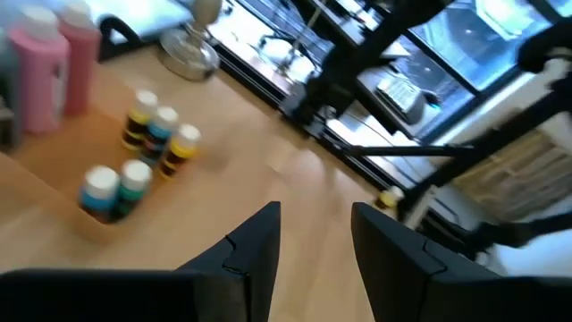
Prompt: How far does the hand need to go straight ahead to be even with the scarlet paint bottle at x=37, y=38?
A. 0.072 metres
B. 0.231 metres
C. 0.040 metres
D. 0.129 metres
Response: B.

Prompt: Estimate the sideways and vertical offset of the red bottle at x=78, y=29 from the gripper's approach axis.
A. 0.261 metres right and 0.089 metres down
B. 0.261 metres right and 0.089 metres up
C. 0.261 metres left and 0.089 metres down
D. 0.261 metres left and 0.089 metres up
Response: D.

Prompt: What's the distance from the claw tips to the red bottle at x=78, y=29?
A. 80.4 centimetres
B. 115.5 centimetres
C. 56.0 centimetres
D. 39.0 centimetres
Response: D.

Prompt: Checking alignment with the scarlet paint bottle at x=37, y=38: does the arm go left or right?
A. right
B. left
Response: B.

